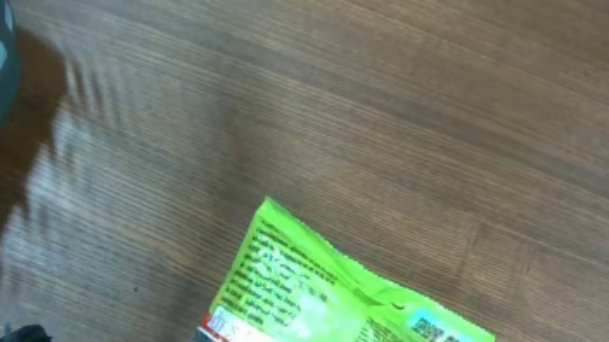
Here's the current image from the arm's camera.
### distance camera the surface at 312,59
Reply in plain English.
From the viewpoint of this photo, the surface at 312,59 is 361 millimetres away.

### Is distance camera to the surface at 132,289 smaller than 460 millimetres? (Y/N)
Y

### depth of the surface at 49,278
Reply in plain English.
The z-distance from the camera to the surface at 49,278 is 309 millimetres.

